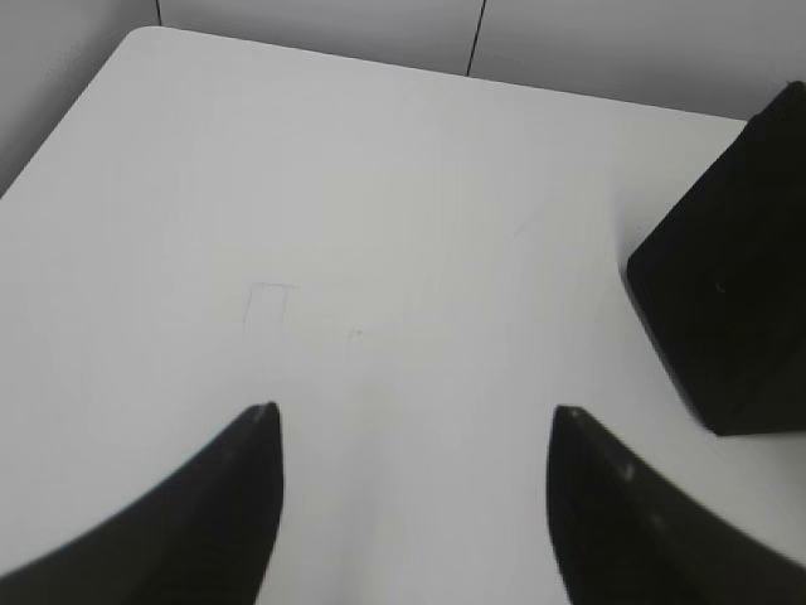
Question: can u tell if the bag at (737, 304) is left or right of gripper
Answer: That's right.

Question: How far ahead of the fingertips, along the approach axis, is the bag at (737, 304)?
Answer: Close to 25.4 centimeters.

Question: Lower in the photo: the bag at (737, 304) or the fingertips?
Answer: In the photo, the fingertips appear lower than the bag at (737, 304).

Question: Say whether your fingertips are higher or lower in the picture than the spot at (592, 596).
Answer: In the picture, the fingertips appear higher than the spot at (592, 596).

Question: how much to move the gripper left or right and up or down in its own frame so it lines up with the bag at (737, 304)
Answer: You'd move 19.9 centimeters right and 7.2 centimeters down.

